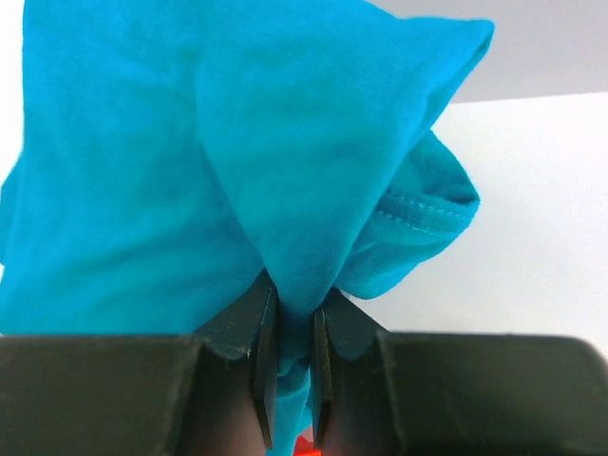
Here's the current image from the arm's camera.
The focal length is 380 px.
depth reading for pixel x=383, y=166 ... 111mm
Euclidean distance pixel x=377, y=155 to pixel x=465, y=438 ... 93mm
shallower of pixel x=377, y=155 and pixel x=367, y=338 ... Pixel x=367, y=338
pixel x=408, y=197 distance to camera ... 122mm
